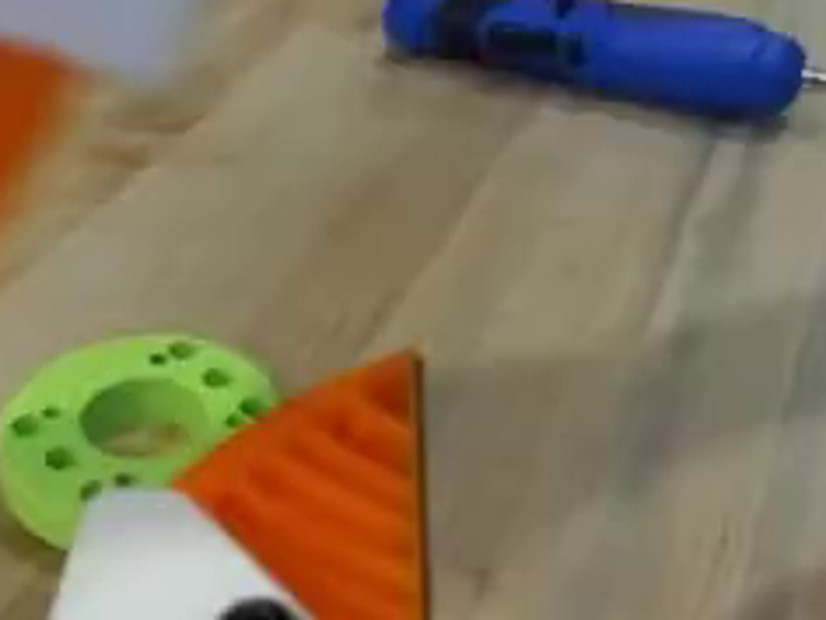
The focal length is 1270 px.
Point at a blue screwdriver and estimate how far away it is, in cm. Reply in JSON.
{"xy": [691, 61], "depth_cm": 58.7}
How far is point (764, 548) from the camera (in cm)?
38.7
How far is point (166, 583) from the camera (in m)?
0.14
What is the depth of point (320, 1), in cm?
69.5
